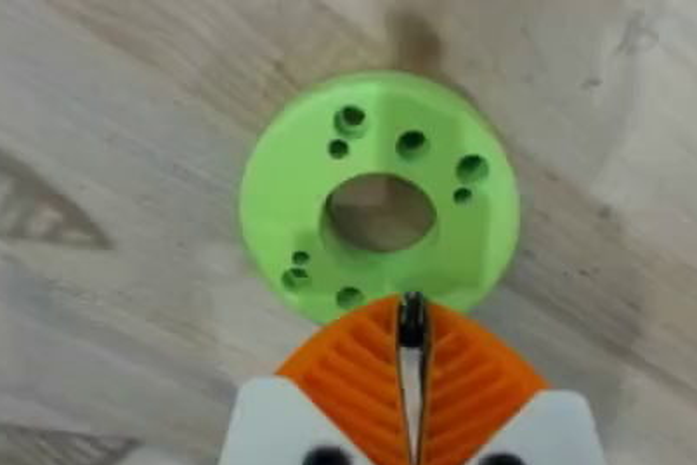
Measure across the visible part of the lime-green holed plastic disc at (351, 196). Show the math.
Physical span ≈ 8.4 cm
Edge pixels: (241, 206), (514, 183)
Span in the image = sqrt((514 - 241)^2 + (206 - 183)^2) = 274 px
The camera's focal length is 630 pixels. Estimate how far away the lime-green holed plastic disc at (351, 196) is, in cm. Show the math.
Depth = focal length * physical span / span in the image = 630 * 8.4 / 274 = 19.3 cm
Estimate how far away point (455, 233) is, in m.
0.199
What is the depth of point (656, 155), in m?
0.205
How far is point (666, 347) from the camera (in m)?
0.252
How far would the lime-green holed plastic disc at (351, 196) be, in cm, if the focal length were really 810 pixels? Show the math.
Depth = focal length * physical span / span in the image = 810 * 8.4 / 274 = 24.8 cm
